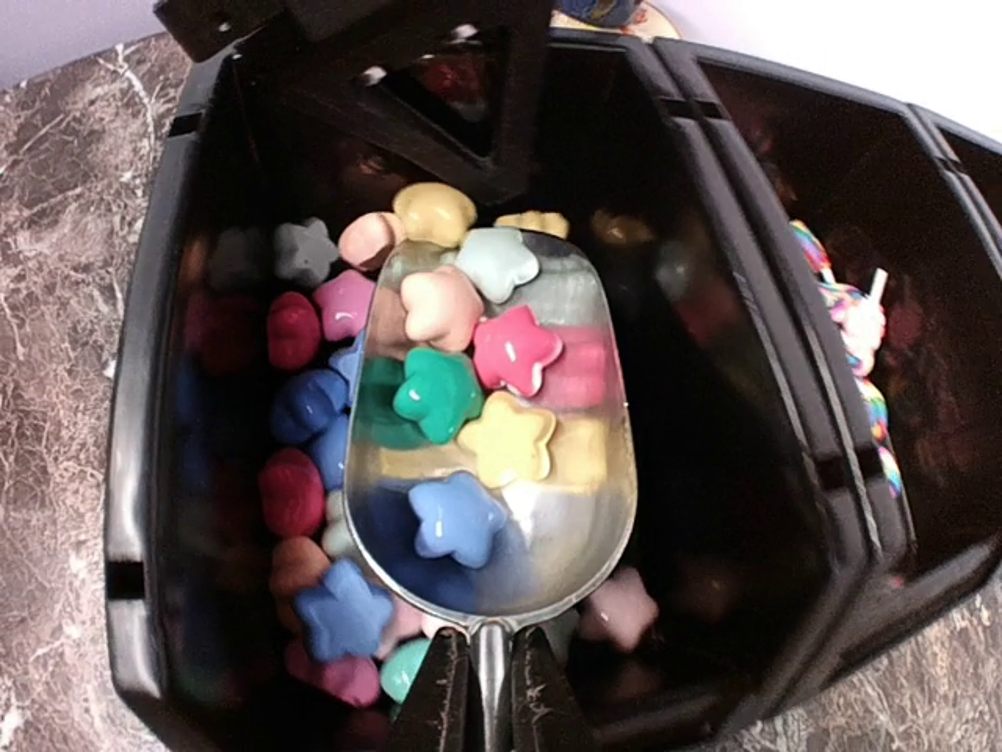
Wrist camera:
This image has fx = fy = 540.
**Question:** Checking: how far is the black plastic bin at pixel (136, 469) from the candy at pixel (470, 392)? [millimetres] Just the number.
**Answer:** 80

**Question:** The candy at pixel (470, 392) — depth? [millimetres] Just the number.
**Answer:** 130

**Question:** Ignore everything else; how wide is the candy at pixel (470, 392)? [millimetres] Just the number.
**Answer:** 20

